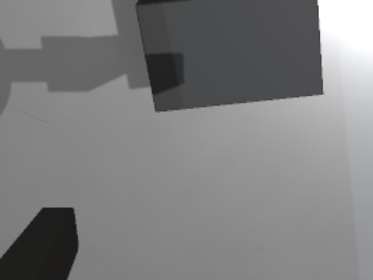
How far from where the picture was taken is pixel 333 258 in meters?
0.415

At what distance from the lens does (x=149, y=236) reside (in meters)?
0.418

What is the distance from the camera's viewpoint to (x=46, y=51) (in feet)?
1.193

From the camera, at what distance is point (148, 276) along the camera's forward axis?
434 millimetres

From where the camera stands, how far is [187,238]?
417mm

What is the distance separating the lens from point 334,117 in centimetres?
36.7

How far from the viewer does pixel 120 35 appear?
1.166 ft
